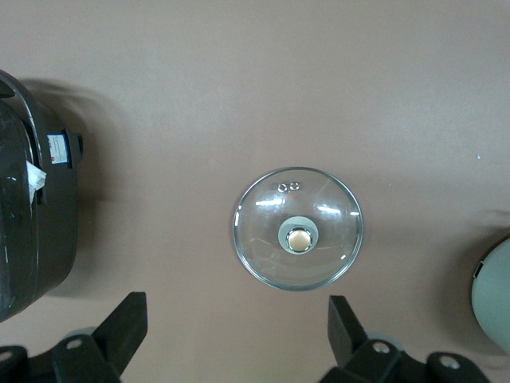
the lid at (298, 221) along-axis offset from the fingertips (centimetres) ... 38.5
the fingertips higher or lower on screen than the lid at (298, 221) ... lower
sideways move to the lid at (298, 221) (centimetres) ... right: 8.2
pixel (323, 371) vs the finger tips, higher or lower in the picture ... lower
